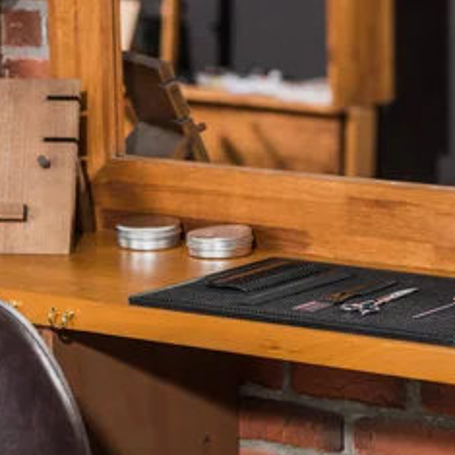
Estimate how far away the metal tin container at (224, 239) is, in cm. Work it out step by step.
Edge pixels: (185, 243), (254, 240)
Physical size parallel to the image plane ≈ 10.6 cm
Size in the image = √((254 − 185)² + (243 − 240)²) = 69 px
Focal length ≈ 1950 px
Distance = focal length × physical size ÷ size in the image = 1950 × 10.6 ÷ 69 = 299.6 cm
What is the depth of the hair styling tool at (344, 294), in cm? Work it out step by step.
Edge pixels: (296, 311), (396, 280)
Physical size parallel to the image plane ≈ 14.3 cm
Size in the image = √((396 − 296)² + (311 − 280)²) = 105 px
Distance = focal length × physical size ÷ size in the image = 1950 × 14.3 ÷ 105 = 265.6 cm
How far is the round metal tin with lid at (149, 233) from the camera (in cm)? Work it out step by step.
Edge pixels: (115, 233), (182, 233)
Physical size parallel to the image plane ≈ 10.4 cm
Size in the image = 182 − 115 = 67 px
Distance = focal length × physical size ÷ size in the image = 1950 × 10.4 ÷ 67 = 302.7 cm
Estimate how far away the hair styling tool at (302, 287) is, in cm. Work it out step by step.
Edge pixels: (241, 304), (350, 271)
Physical size parallel to the image plane ≈ 16.0 cm
Size in the image = √((350 − 241)² + (304 − 271)²) = 114 px
Distance = focal length × physical size ÷ size in the image = 1950 × 16.0 ÷ 114 = 273.7 cm
